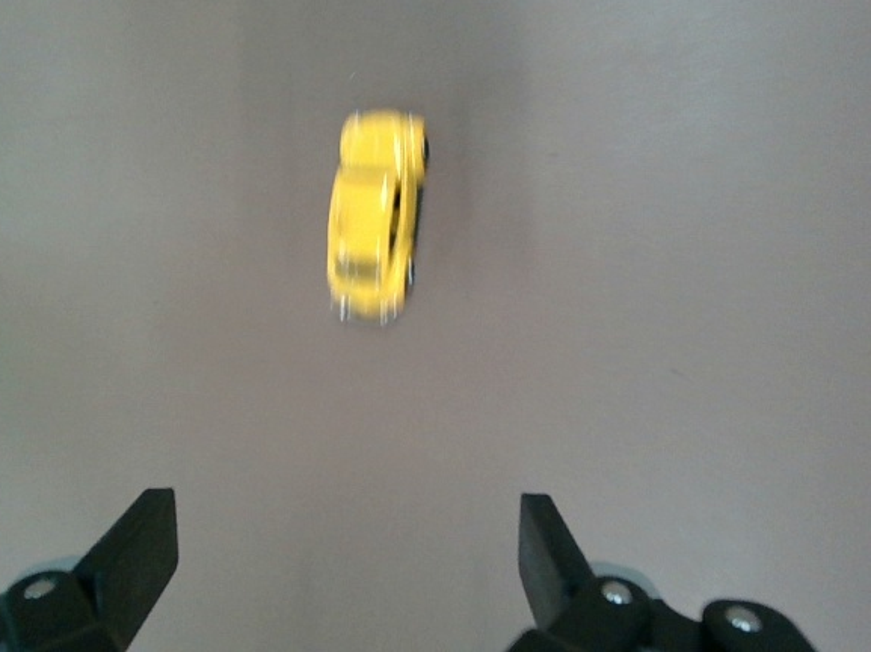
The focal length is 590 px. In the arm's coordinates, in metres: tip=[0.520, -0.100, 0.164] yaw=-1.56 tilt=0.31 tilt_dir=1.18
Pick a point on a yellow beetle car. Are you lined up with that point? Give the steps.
Yellow beetle car: at (376, 195)
Where the gripper would land: (456, 399)
Error right in the image ~ -0.032 m
Error up in the image ~ 0.108 m
Image right, in the arm's axes = (cos(yaw), sin(yaw)) = (cos(-1.56), sin(-1.56)) = (0.011, -1.000)
Image up, in the arm's axes = (-sin(yaw), cos(yaw)) = (1.000, 0.011)
Move = error right * image right + error up * image up = -0.032 * (0.011, -1.000) + 0.108 * (1.000, 0.011) = (0.108, 0.033) m
New position = tip + move = (0.520, -0.100) + (0.108, 0.033) = (0.628, -0.067) m
Length of the move = sqrt(0.108**2 + 0.033**2) = 0.113 m
Lined up (within 0.02 m)? 0.113 >= 0.02, so no
